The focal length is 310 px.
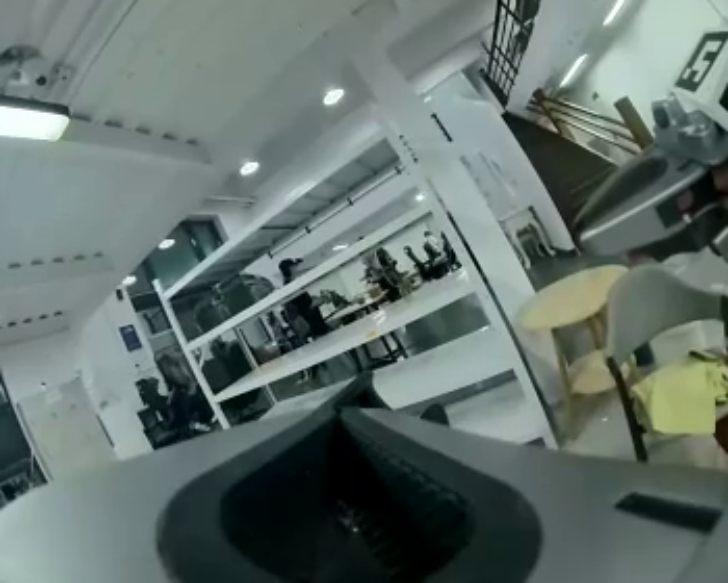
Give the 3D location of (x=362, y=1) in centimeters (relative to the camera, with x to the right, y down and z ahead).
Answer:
(4.8, -197.9, 163.7)

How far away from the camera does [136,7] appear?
893mm

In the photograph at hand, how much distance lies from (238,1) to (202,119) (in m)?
0.996

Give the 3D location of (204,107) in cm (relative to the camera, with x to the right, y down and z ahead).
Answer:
(-114.2, -133.5, 186.4)

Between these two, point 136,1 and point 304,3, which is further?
point 304,3

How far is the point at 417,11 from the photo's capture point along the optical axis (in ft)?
5.490

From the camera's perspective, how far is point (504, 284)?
179.5cm

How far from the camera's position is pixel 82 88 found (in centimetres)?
108.9

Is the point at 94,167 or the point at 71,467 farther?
the point at 71,467

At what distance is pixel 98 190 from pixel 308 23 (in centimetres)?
208.8

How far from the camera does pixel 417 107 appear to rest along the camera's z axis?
1.759 metres

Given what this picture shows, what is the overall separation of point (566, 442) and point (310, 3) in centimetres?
293.8

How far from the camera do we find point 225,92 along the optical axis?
1.846 meters

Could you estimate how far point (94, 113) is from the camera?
1295 mm

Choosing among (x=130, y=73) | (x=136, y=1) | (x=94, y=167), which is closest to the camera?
(x=136, y=1)

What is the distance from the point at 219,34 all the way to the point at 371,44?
100.1 cm

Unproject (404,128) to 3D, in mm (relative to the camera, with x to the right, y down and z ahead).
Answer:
(272, -1015, 1809)

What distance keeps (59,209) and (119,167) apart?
659 millimetres

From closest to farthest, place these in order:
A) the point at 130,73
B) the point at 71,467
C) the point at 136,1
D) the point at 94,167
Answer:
1. the point at 136,1
2. the point at 130,73
3. the point at 94,167
4. the point at 71,467

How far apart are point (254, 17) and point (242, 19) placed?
0.258 ft

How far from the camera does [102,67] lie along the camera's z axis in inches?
42.14

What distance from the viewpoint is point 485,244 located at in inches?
70.50
